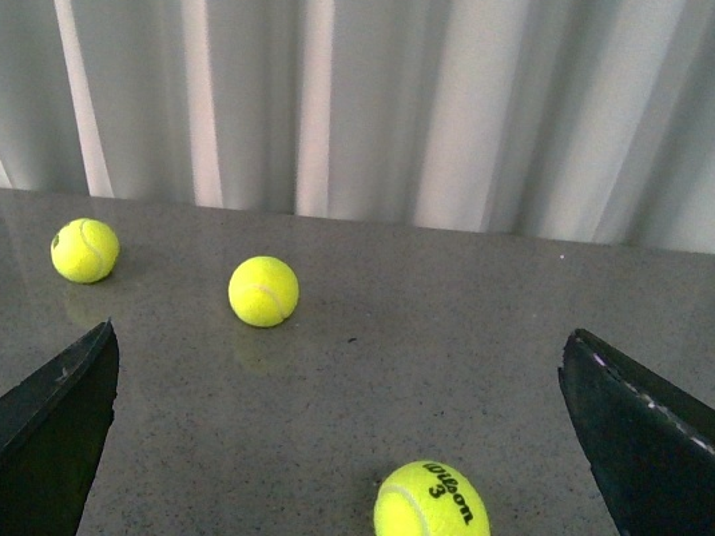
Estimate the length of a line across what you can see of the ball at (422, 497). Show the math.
True size ≈ 5.9 cm
Opposite edges: (377, 497), (480, 497)
Size in pixels = 480 − 377 = 103 px
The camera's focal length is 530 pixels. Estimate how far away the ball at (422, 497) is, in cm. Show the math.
Distance = focal length × true size / size in pixels = 530 × 5.9 / 103 = 30.4 cm
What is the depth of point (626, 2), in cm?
54.2
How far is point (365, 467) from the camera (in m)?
0.389
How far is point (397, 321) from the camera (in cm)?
53.3
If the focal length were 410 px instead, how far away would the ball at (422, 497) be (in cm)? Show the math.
Distance = focal length × true size / size in pixels = 410 × 5.9 / 103 = 23.5 cm
